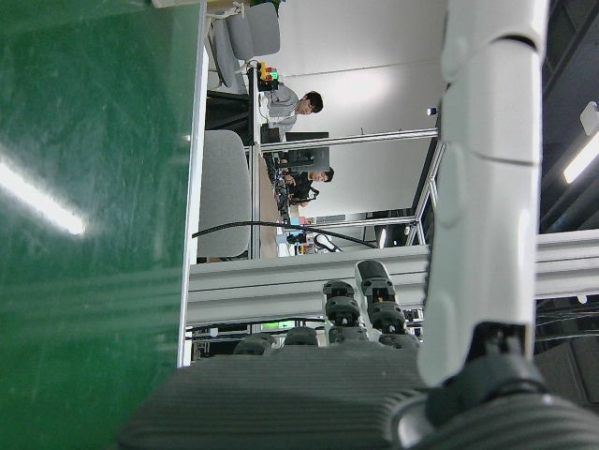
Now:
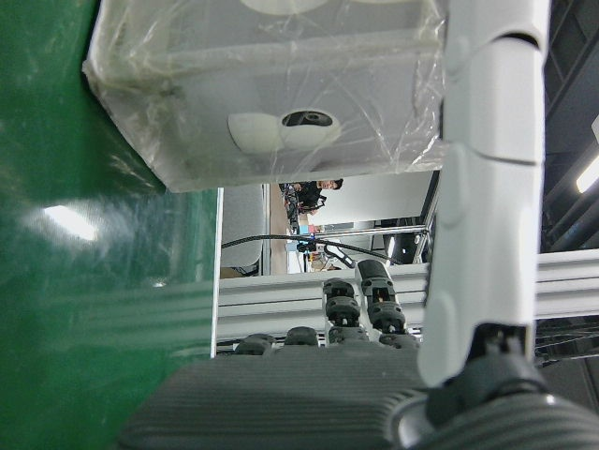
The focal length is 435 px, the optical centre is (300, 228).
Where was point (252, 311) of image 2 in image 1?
[231, 295]
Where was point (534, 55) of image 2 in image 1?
on the gripper
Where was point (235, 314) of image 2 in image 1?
[214, 298]
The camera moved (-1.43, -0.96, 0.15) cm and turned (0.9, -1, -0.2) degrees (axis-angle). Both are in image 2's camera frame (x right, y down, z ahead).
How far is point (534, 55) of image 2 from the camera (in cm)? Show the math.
Match in image 1: it moves with the camera, so can't triangulate
Depth ~ 7.2 cm
